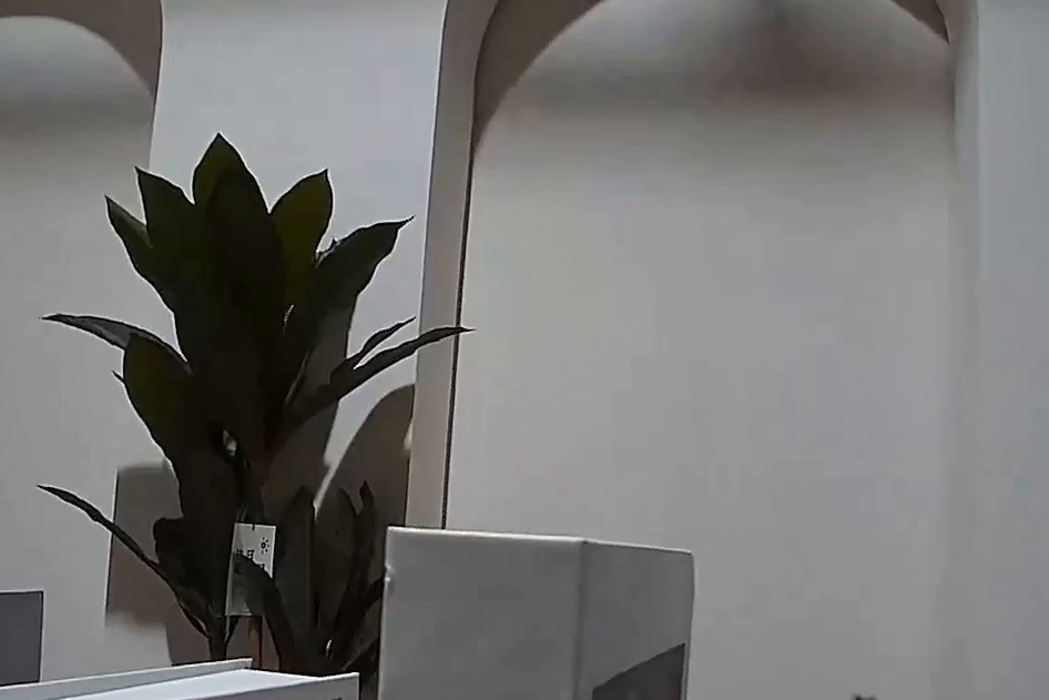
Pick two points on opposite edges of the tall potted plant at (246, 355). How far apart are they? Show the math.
Actual size ≈ 60.1 cm
Edges: (180, 608), (291, 186)
Size in the image = √((291 − 180)² + (608 − 186)²) = 436 px
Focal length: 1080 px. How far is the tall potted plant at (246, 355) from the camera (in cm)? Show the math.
Depth = focal length × actual size / size in the image = 1080 × 60.1 / 436 = 148.9 cm
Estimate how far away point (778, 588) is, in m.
1.664
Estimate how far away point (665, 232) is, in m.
1.745
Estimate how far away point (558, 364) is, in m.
1.770
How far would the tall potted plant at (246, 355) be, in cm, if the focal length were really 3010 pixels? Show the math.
Depth = focal length × actual size / size in the image = 3010 × 60.1 / 436 = 414.9 cm
